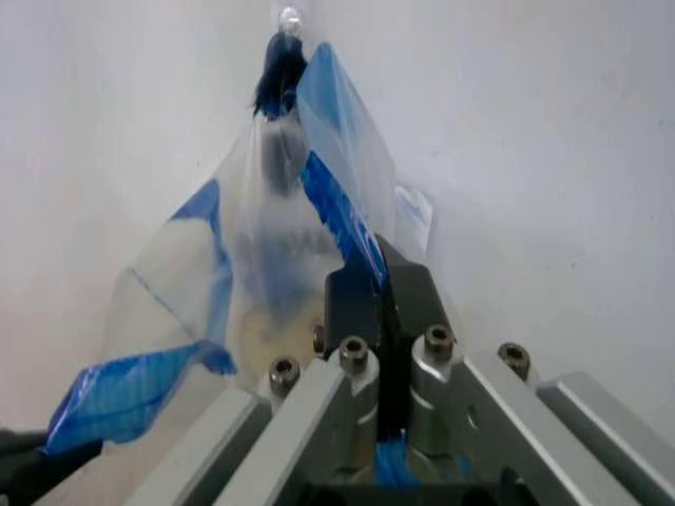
**Question:** Does the spot at column 473, row 345 or the spot at column 432, row 350 sit farther from the camera?
**Answer:** The spot at column 473, row 345

**Question:** From the camera's viewpoint, is the spot at column 648, row 64 closer in than the spot at column 132, row 468?
**Answer:** Yes

**Question:** How much greater is the camera distance to the spot at column 169, row 239 than to the spot at column 658, row 286?
**Answer:** 12.9 cm

**Question:** What depth would a depth sensor at the camera report for the spot at column 411, row 384?
**Answer:** 9.0 cm

**Question:** Quick check: how far is the spot at column 648, row 64 from the spot at column 432, row 350?
**Answer:** 29.1 cm

